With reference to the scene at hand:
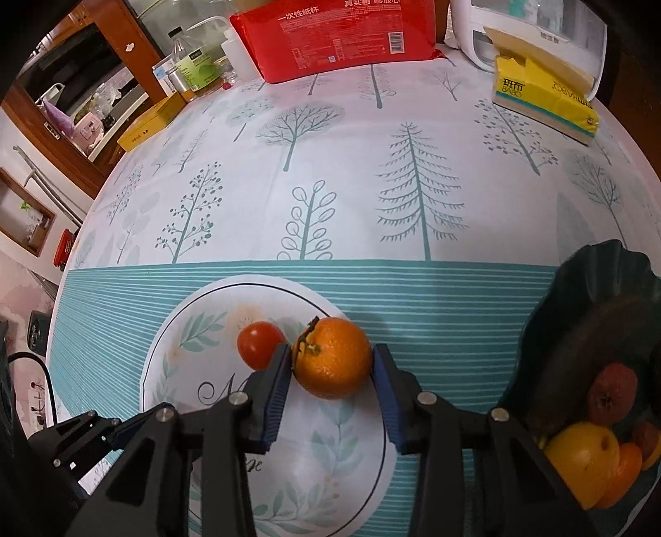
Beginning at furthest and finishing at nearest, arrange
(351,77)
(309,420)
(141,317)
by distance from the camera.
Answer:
(351,77)
(141,317)
(309,420)

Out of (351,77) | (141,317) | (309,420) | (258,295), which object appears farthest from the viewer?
(351,77)

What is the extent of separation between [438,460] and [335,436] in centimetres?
8.2

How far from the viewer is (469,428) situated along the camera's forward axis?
64 mm

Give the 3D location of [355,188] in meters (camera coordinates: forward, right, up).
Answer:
(0.175, 0.017, 0.070)

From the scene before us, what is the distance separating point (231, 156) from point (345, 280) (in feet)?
0.648

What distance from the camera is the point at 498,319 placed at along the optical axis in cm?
12.0

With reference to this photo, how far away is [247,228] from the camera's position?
186 mm

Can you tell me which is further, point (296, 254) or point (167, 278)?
point (167, 278)

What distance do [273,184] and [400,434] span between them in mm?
199

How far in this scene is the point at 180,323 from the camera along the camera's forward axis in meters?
0.169

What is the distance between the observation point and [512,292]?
123 mm

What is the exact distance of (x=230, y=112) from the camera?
0.961 ft

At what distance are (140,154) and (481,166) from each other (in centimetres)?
57.9

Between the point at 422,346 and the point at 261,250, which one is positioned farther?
the point at 261,250

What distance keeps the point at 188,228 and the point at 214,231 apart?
0.039 meters

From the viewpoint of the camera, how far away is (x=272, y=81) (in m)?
0.295

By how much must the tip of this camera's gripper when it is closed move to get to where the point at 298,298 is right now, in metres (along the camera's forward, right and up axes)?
(0.024, -0.021, 0.028)

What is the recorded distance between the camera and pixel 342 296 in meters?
0.147

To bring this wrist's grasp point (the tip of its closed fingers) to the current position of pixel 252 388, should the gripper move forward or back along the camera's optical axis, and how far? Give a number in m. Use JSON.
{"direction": "back", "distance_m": 0.044}

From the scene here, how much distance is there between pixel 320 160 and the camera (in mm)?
196

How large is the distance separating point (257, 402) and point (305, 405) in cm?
6.0

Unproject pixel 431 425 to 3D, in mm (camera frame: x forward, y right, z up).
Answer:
(63, 30, -43)

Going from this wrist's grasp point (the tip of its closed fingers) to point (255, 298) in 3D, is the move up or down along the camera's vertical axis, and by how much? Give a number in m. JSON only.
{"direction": "up", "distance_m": 0.027}

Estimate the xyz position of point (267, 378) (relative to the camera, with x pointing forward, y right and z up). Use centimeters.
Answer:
(9.0, -2.4, -3.6)

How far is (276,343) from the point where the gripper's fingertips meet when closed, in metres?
0.030
